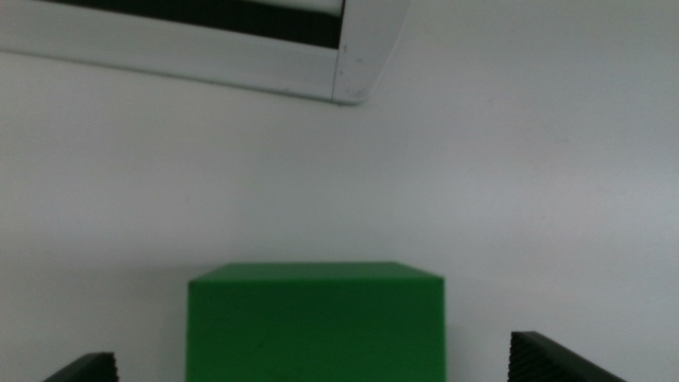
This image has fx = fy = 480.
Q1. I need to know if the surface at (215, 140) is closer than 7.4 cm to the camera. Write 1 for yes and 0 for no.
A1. 0

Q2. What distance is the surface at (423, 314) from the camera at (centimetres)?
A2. 12.5

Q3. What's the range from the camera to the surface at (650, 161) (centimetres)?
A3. 16.2

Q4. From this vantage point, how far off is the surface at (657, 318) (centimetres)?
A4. 16.1

